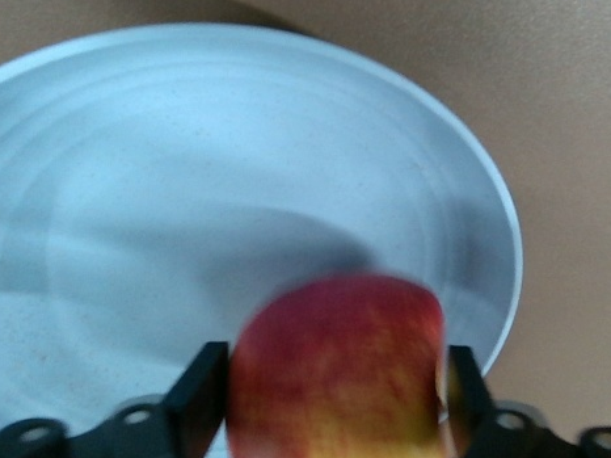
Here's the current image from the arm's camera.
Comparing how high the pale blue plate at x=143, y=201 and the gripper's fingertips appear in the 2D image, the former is higher.
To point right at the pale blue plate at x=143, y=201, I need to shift 5.9 cm to the left and 6.0 cm up.
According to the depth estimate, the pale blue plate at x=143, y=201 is 15.5 cm from the camera.
